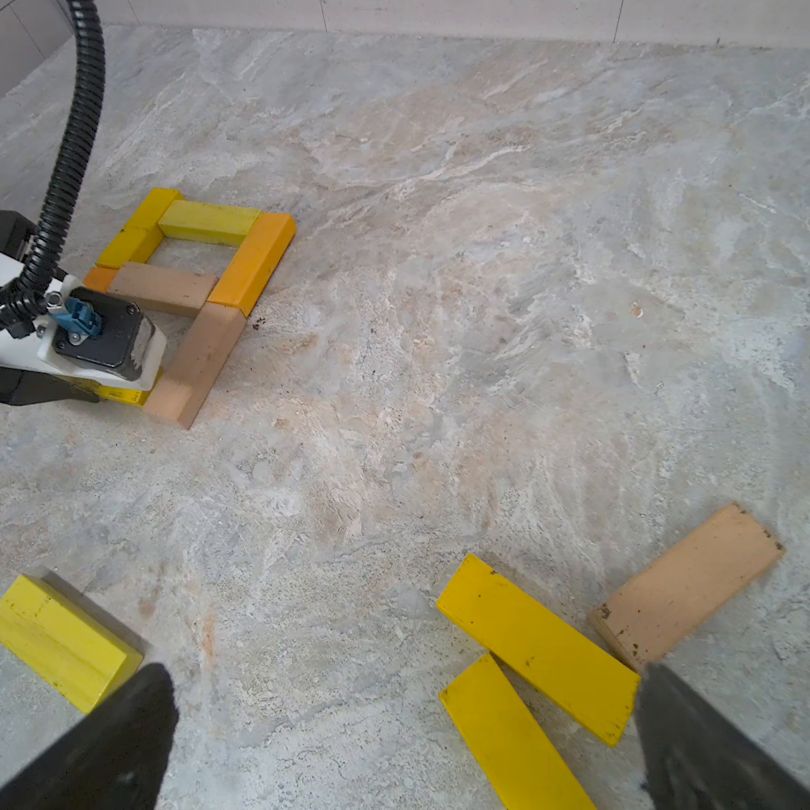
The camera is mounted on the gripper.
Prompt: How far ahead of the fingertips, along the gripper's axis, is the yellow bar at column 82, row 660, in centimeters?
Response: roughly 10.0 cm

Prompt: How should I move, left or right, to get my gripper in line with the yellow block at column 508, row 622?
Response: right

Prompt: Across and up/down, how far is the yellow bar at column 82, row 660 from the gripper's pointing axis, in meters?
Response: left: 0.162 m, then down: 0.124 m

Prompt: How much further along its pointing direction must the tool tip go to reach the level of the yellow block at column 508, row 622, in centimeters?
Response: roughly 9.6 cm

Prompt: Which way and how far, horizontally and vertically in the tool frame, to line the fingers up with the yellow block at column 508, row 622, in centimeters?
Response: right: 5.1 cm, then down: 9.3 cm

